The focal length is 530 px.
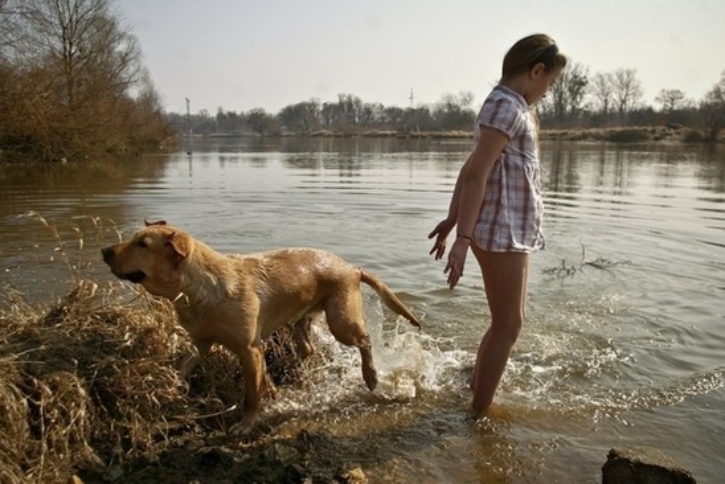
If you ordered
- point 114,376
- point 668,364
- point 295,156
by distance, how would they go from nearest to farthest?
1. point 114,376
2. point 668,364
3. point 295,156

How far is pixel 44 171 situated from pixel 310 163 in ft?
46.4

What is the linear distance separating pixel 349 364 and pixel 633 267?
593 cm

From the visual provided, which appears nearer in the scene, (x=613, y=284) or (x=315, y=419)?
(x=315, y=419)

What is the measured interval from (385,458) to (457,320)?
3110mm

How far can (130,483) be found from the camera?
2.92m

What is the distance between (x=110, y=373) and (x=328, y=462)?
1.58 meters

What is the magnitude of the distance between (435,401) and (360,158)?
34.8 meters

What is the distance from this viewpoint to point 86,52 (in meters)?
38.2

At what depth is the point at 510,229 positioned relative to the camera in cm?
368

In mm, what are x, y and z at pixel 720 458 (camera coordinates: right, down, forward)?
(2408, 1458, 3676)

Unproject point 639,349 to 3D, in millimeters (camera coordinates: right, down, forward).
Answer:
(2856, 1114, 5612)

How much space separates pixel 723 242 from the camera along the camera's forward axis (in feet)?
34.0

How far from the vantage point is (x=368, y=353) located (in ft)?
14.8

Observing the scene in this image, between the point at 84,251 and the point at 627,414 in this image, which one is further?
the point at 84,251

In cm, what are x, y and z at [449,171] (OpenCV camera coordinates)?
(420, -344, 2620)

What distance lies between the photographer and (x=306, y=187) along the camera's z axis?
18.9 m

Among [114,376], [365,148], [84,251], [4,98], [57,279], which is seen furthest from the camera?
[365,148]

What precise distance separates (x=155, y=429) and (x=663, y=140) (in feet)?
222

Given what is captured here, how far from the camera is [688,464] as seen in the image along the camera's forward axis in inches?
142

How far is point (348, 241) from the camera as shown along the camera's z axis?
34.2ft

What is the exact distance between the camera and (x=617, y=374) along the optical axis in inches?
197

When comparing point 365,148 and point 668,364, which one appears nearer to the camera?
point 668,364
